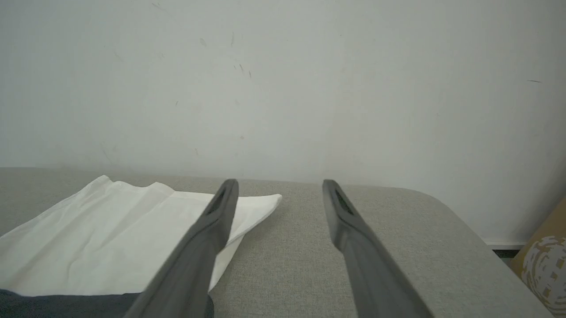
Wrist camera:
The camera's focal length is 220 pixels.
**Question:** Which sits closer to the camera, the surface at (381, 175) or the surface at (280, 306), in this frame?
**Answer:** surface at (280, 306)

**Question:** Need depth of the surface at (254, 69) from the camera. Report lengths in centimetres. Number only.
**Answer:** 47.5

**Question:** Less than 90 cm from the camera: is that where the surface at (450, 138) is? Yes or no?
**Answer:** yes

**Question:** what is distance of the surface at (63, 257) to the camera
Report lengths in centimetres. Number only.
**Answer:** 24.5

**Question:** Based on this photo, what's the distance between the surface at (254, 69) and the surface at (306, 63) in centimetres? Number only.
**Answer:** 11.3

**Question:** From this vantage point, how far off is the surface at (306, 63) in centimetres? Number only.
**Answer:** 46.5

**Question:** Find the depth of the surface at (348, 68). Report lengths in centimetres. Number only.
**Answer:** 46.6

